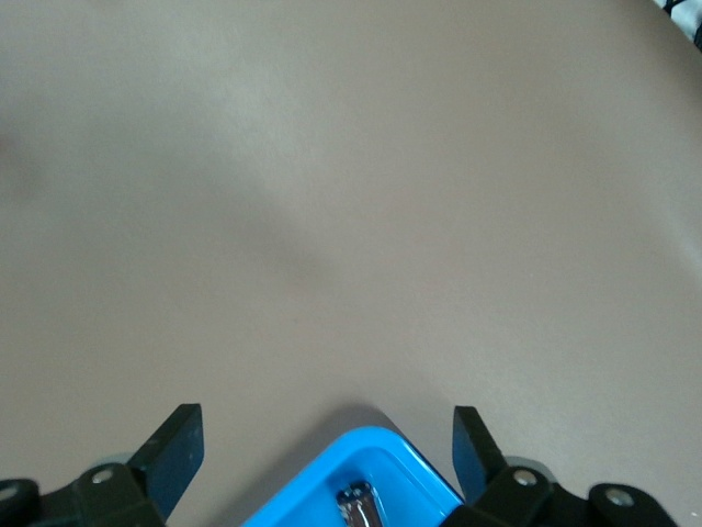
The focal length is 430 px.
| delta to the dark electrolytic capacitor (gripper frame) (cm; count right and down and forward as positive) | [1.2, 12.4, 14.2] |
